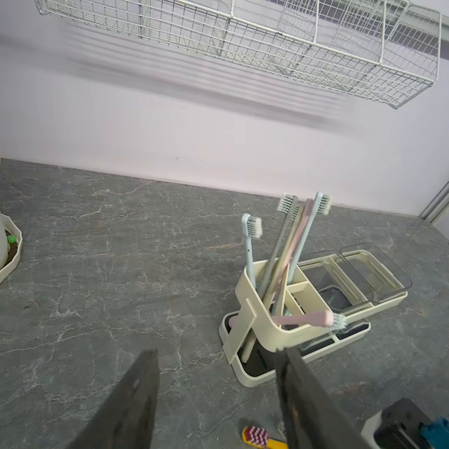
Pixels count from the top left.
how far ahead along the gripper direction is the cream toothbrush located at (288, 201)
(Unit: centimetres) No need to be exact. Answer in a sentence.
The cream toothbrush located at (288, 201) lies ahead of the gripper tips, along the gripper axis, by 19cm.

Quick one: lateral offset from the jaws to the cream toothbrush located at (288, 201)? (Unit: centimetres) No need to be exact. Answer in a sentence.
The left/right displacement of the cream toothbrush located at (288, 201) relative to the tool tip is 8cm to the right.

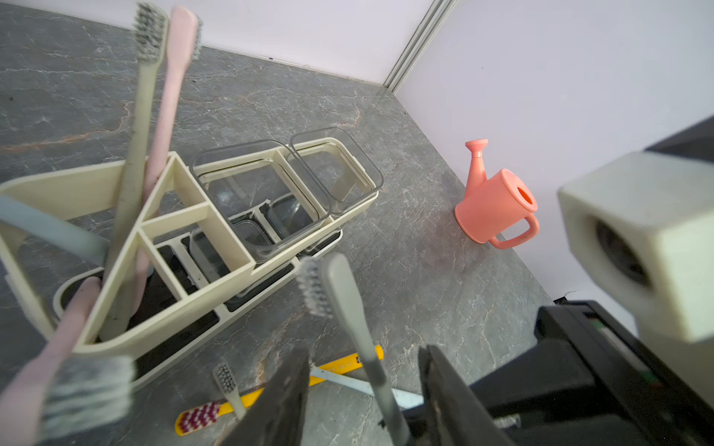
how far ahead along the gripper direction is the beige toothbrush located at (152, 20)
(Unit: centimetres) No need to be exact. Answer in a sentence.
The beige toothbrush located at (152, 20) lies ahead of the gripper tips, along the gripper axis, by 7cm.

Quick one: lateral offset from the jaws to the beige toothbrush located at (152, 20)? (Unit: centimetres) No need to be exact. Answer in a sentence.
The left/right displacement of the beige toothbrush located at (152, 20) relative to the tool tip is 9cm to the left.

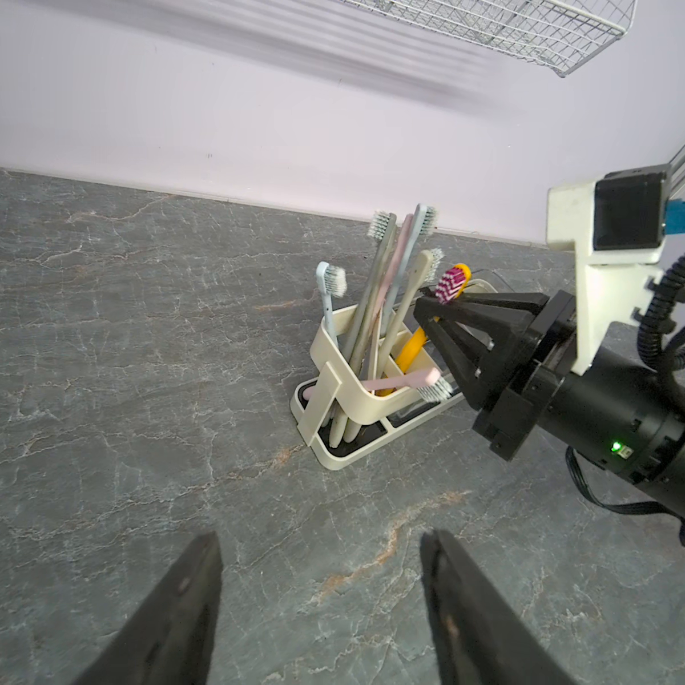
how far ahead along the gripper direction is the cream toothbrush holder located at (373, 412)
(Unit: centimetres) No need to be exact. Answer in a sentence.
The cream toothbrush holder lies ahead of the gripper tips, along the gripper axis, by 16cm.

Quick one: lateral offset from the jaws to the cream toothbrush holder? (Unit: centimetres) No need to be exact. Answer in a sentence.
The left/right displacement of the cream toothbrush holder relative to the tool tip is 4cm to the right.

